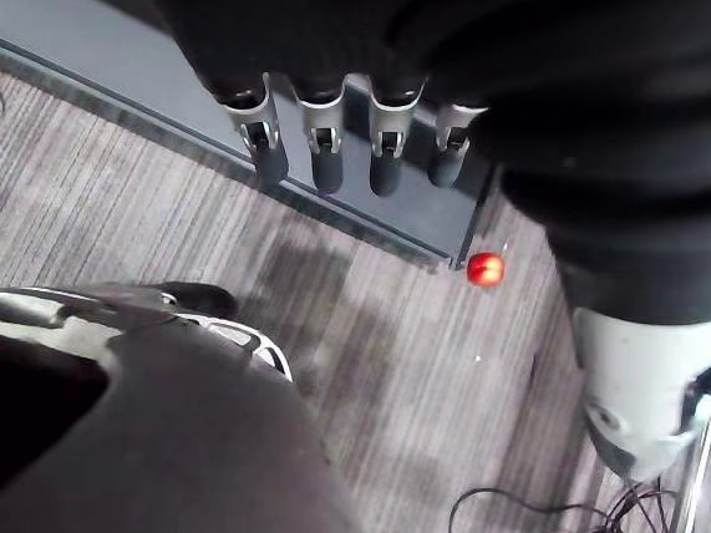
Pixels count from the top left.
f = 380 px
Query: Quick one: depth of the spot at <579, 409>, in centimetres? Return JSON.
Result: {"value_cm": 71.9}
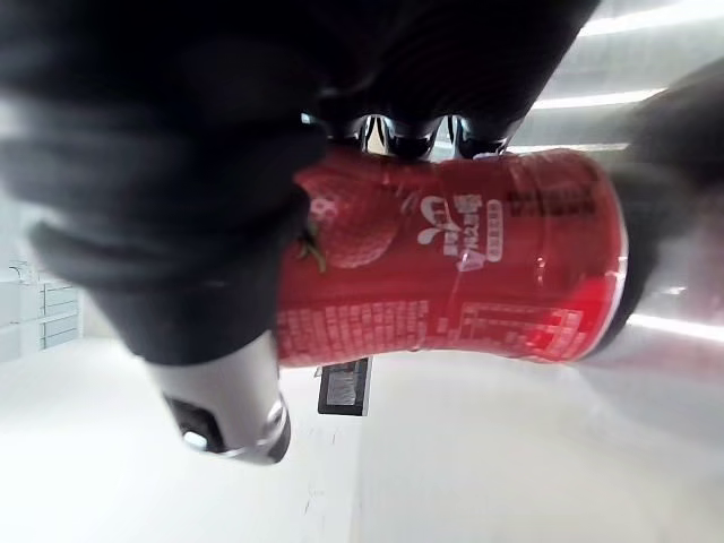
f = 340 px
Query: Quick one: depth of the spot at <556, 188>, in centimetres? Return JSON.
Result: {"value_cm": 8.4}
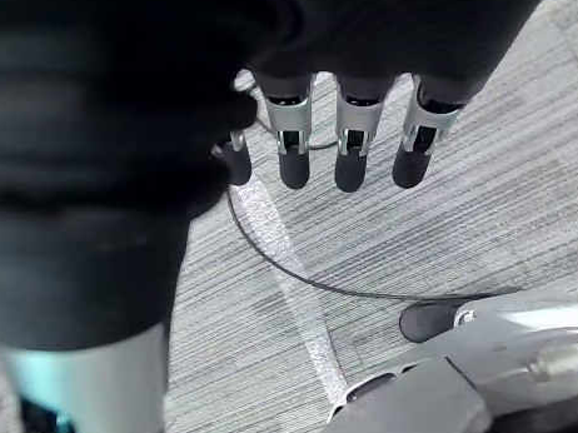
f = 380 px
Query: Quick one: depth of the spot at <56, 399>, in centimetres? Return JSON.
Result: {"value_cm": 5.8}
